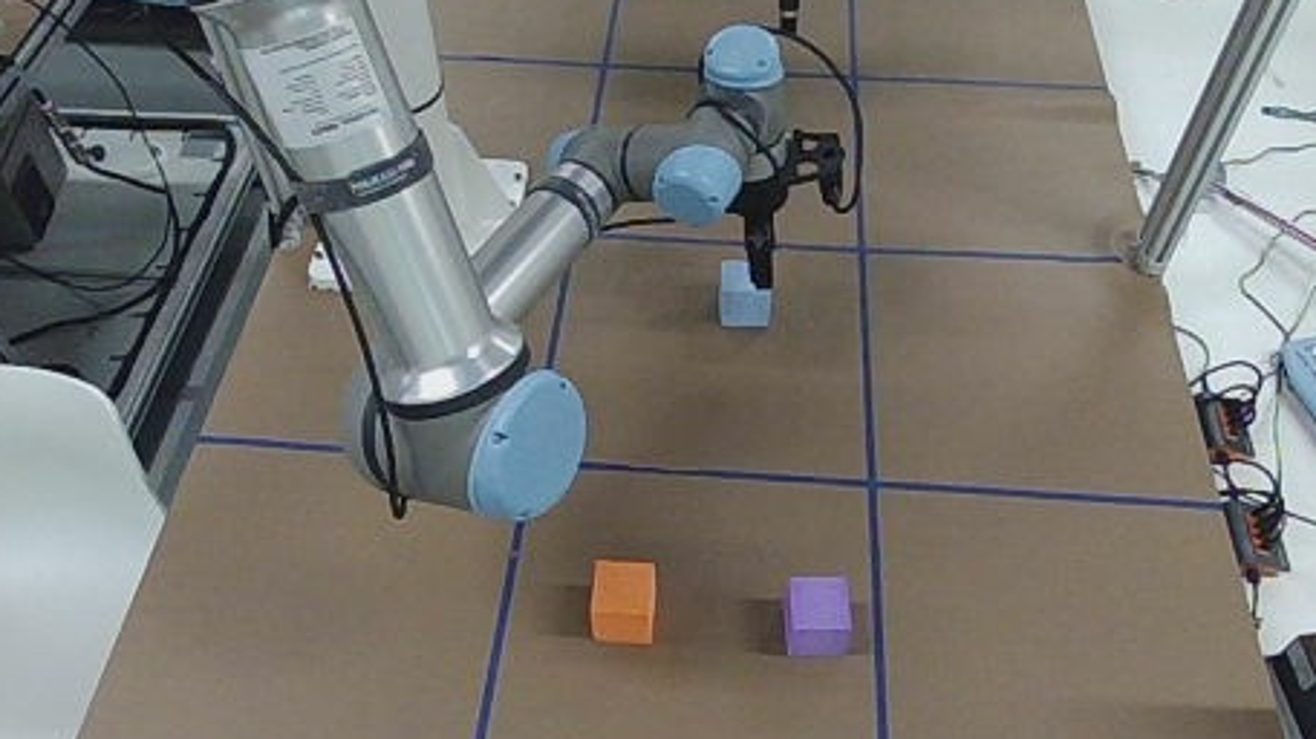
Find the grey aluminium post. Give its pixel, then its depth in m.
(1268, 27), 1.137 m
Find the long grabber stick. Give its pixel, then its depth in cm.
(1253, 209), 166.0 cm
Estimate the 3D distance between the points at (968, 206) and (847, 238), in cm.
18.7
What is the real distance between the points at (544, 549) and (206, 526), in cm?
38.1
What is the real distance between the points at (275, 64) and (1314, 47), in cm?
197.8
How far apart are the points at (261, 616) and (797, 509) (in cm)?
59.6
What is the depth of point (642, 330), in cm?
137.7
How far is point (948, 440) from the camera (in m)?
1.271
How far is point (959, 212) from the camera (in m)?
1.508
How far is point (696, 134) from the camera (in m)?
1.016
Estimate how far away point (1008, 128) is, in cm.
162.0
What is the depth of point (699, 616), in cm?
113.3
